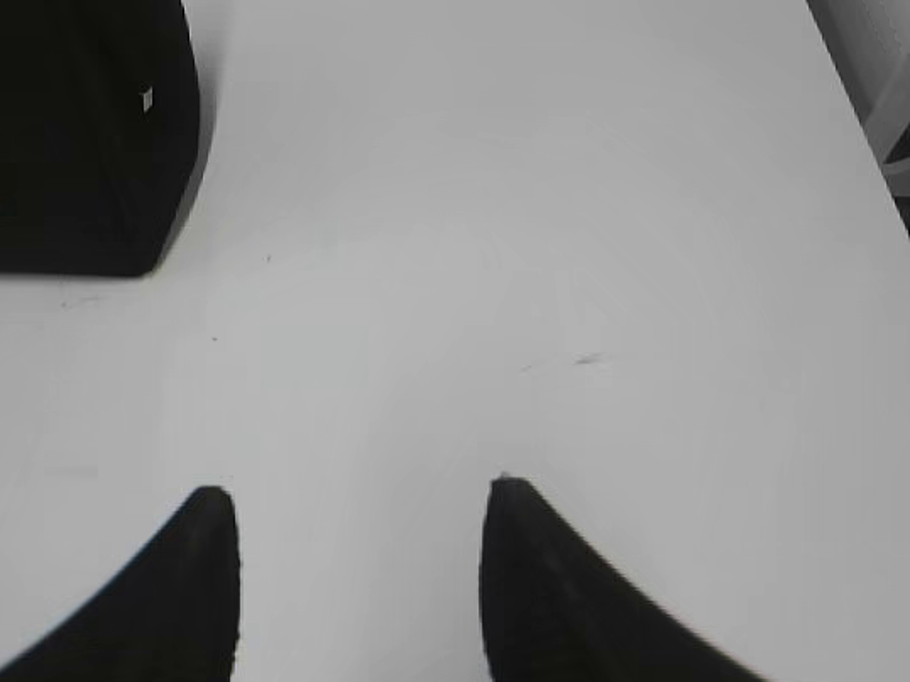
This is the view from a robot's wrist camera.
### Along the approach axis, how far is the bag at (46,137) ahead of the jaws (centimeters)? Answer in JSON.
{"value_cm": 28.0}

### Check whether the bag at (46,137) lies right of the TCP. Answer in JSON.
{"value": false}

